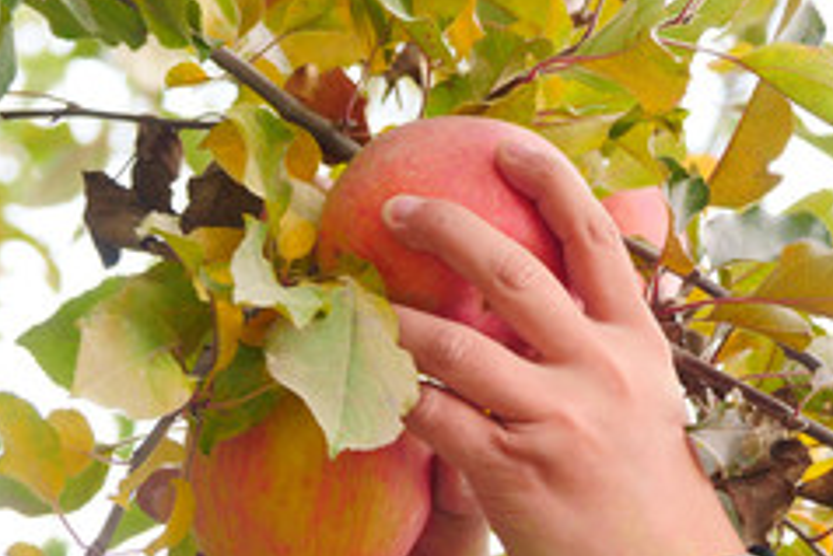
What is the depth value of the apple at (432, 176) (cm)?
79.4 centimeters
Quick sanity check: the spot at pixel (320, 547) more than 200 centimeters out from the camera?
No
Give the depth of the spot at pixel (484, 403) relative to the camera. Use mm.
797 millimeters
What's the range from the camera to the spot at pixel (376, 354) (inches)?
28.8 inches
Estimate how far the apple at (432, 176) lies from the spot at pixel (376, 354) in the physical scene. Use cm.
8.4 centimeters
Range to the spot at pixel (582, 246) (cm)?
82.4 centimeters
